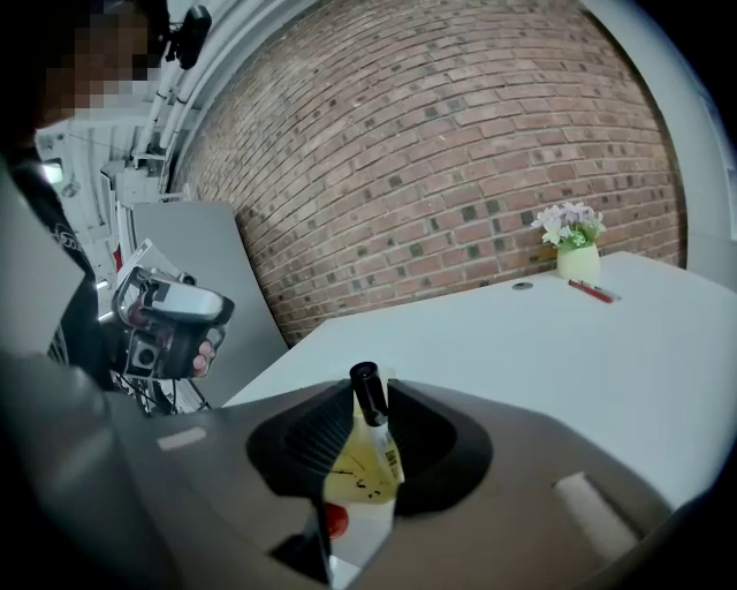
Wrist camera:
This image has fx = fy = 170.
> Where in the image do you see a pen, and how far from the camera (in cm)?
(372, 413), 10.2 centimetres
